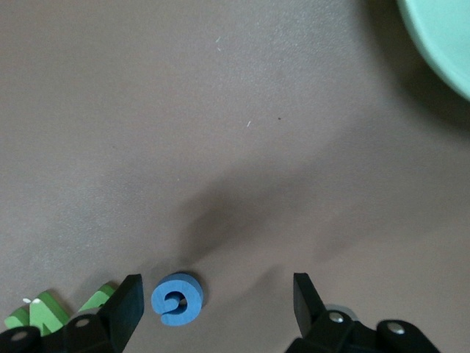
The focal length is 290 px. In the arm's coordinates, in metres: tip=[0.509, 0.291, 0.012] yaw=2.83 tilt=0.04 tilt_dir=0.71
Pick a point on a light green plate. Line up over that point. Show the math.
Light green plate: pixel (438, 23)
Where the gripper would land: (220, 267)
Error right in the picture ≈ 0.120 m
Error up in the picture ≈ 0.142 m
Picture right, in the arm's axes = (cos(yaw), sin(yaw)) = (cos(2.83), sin(2.83)) = (-0.952, 0.307)
Picture up, in the arm's axes = (-sin(yaw), cos(yaw)) = (-0.307, -0.952)
Move = error right * picture right + error up * picture up = 0.120 * (-0.952, 0.307) + 0.142 * (-0.307, -0.952) = (-0.158, -0.098) m
Goal = tip + move = (0.509, 0.291) + (-0.158, -0.098) = (0.351, 0.193) m
Distance to move = sqrt((-0.158)^2 + (-0.098)^2) = 0.186 m
Already lined up (within 0.02 m)? 0.186 >= 0.02, so no
